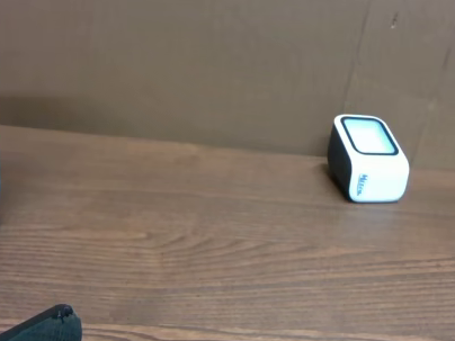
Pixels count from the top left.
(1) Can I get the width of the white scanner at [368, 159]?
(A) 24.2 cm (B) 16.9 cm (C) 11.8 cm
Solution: (C) 11.8 cm
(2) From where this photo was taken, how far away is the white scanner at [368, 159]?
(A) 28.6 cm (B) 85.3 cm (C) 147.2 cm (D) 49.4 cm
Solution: (D) 49.4 cm
